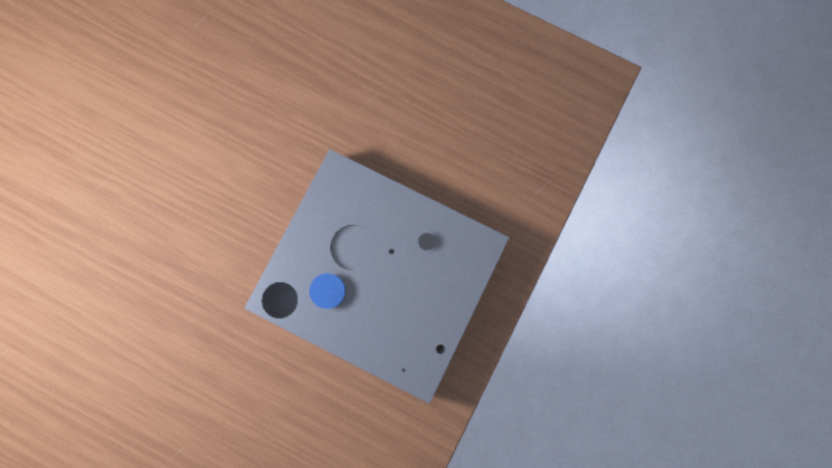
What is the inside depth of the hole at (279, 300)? 3.3 cm
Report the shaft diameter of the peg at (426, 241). 1.8 cm
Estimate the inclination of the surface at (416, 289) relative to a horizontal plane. 0°
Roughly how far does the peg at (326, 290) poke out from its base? 1.0 cm
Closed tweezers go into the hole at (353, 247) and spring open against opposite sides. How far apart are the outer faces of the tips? 4.9 cm
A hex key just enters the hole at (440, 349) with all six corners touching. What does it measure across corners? 1.0 cm
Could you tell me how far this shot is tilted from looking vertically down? 7°
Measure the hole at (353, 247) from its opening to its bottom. 0.5 cm
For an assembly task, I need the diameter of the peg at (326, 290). 3.6 cm
